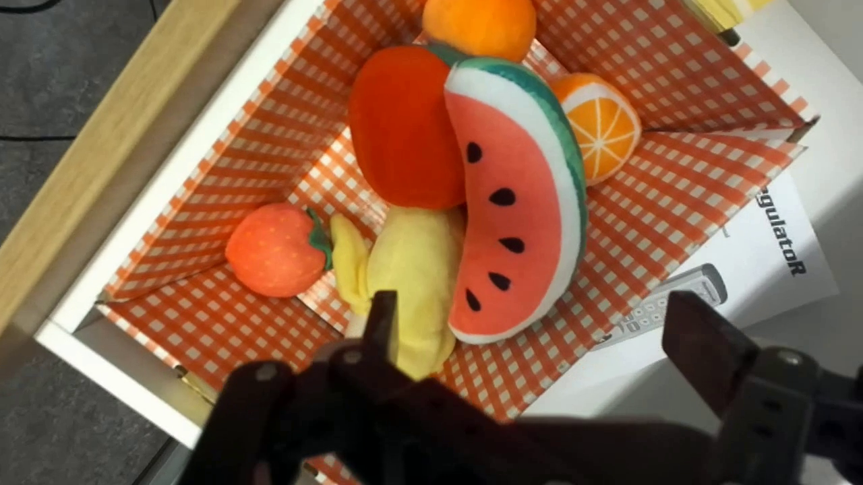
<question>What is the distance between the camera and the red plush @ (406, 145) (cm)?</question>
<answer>22.5 cm</answer>
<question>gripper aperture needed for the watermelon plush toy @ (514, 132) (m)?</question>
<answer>0.050 m</answer>
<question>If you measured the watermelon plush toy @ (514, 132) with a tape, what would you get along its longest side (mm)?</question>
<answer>121 mm</answer>
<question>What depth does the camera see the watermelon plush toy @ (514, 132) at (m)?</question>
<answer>0.186 m</answer>
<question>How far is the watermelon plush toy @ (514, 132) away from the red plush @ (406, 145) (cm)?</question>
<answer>5.8 cm</answer>
